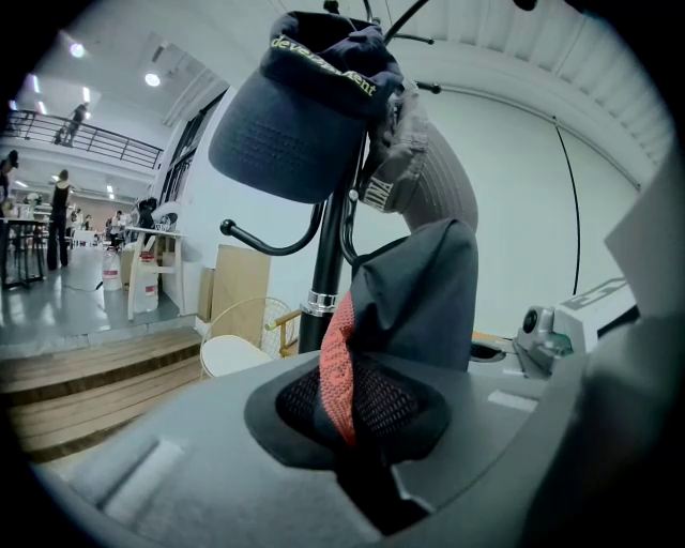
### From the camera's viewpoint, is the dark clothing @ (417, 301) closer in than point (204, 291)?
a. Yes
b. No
a. Yes

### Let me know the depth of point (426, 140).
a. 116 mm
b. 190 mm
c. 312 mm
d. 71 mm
a. 116 mm

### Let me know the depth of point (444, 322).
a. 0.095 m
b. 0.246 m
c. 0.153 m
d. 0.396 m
a. 0.095 m

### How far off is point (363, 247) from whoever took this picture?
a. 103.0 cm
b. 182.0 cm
a. 103.0 cm

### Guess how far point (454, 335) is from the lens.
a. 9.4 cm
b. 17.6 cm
a. 9.4 cm

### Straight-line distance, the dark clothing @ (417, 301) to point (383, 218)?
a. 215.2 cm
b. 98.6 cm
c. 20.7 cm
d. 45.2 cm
b. 98.6 cm

